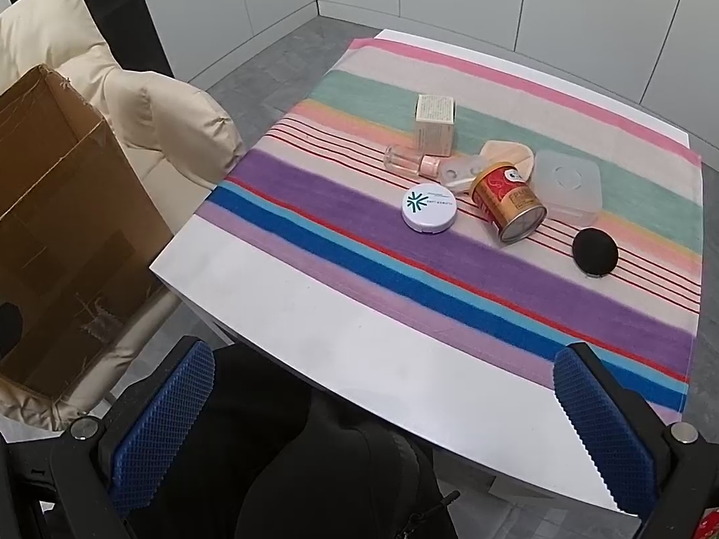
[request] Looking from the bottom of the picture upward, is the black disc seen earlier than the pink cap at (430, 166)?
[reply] Yes
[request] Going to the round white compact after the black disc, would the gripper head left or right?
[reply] Left
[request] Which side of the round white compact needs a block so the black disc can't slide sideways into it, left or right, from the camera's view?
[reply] Right
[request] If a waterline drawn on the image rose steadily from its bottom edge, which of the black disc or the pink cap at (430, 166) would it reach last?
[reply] The pink cap
